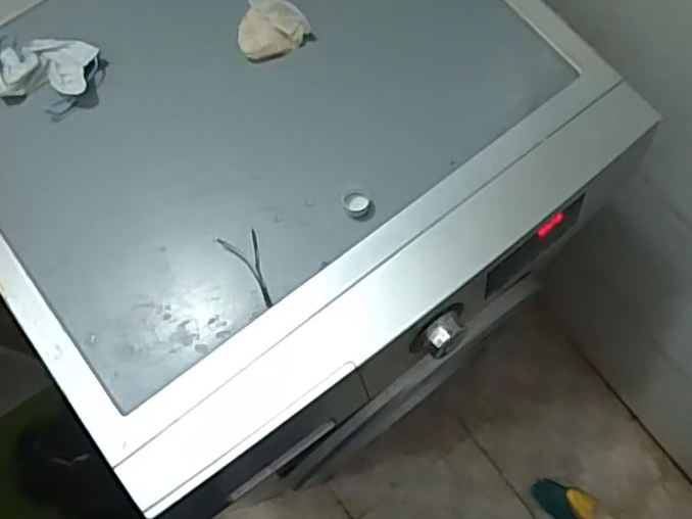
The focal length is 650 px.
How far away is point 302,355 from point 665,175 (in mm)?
523

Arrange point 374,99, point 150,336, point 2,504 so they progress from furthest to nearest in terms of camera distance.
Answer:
point 2,504, point 374,99, point 150,336

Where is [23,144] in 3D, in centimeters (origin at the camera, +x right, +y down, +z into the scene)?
(-30.5, -10.9, 62.0)

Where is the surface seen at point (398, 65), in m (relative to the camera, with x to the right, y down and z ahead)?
(0.053, -0.196, 0.663)

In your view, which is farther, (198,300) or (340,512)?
(340,512)

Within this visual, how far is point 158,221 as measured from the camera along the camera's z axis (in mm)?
614

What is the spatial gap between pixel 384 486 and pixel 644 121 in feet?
3.013

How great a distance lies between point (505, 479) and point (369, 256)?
2.918ft

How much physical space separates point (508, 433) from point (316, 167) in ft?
3.001

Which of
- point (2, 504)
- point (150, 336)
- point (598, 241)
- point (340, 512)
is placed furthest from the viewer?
point (340, 512)

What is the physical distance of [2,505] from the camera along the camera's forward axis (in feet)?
3.780

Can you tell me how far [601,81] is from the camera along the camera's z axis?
2.113ft

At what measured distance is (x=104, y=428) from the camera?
0.553 meters

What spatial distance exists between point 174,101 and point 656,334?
0.861 m

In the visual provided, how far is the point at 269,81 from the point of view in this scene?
65.3cm

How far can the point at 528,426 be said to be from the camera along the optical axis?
1.344 m

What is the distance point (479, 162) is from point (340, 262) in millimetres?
165

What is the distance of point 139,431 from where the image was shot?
1.831 ft

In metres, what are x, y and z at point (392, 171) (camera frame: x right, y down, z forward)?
(0.045, -0.085, 0.629)

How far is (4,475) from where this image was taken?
1167 millimetres

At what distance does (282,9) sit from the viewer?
649 mm

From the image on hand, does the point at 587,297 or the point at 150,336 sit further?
the point at 587,297

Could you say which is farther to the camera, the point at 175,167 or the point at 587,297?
the point at 587,297
